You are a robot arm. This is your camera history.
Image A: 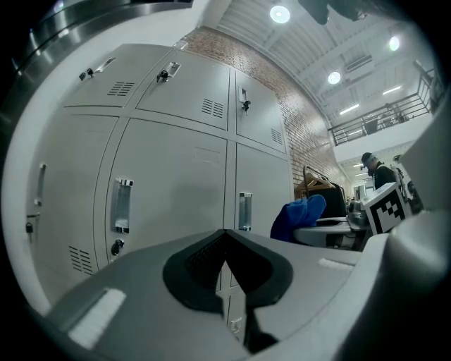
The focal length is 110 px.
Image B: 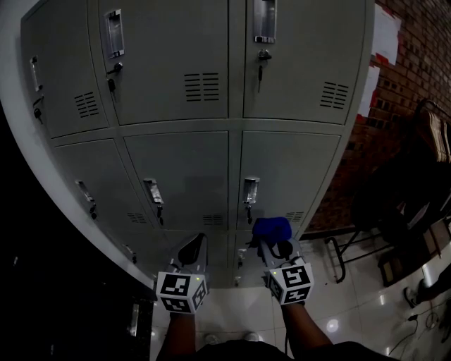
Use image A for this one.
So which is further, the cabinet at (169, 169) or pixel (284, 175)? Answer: Pixel (284, 175) lies farther out.
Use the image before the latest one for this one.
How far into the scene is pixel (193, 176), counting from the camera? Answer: About 9.2 in.
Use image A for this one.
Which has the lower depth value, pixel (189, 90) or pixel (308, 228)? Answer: Pixel (308, 228), by the look of it.
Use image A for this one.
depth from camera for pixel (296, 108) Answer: Maybe 82.9 in.
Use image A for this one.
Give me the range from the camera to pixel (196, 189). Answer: Somewhere near 9.2 in.
